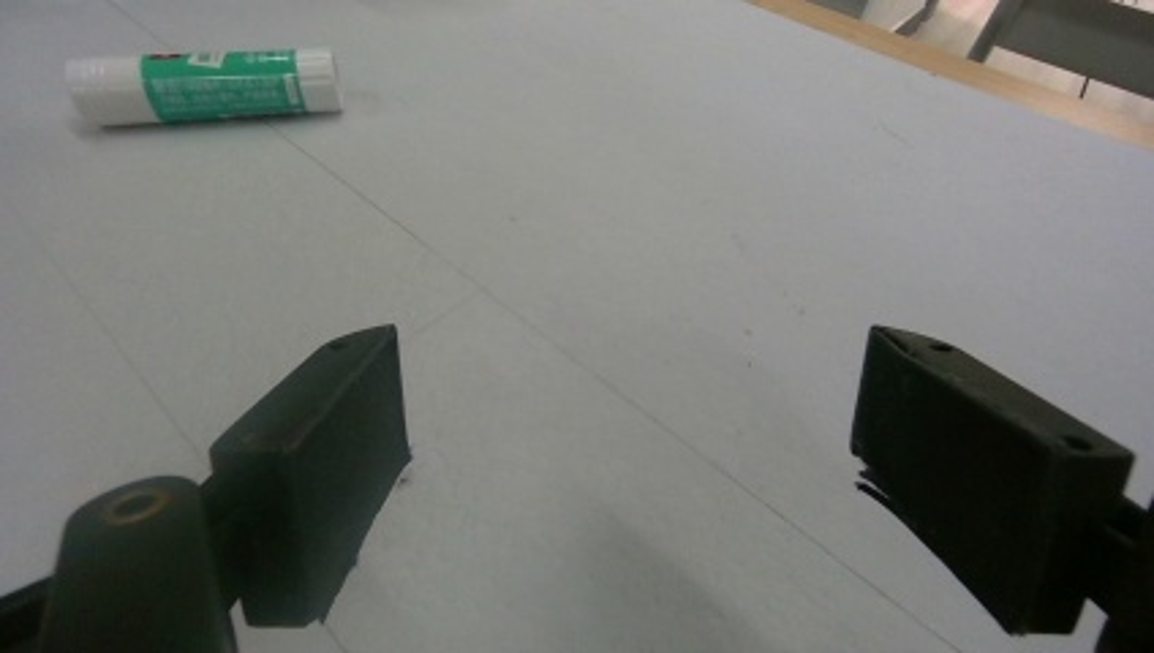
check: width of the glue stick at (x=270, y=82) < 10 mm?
No
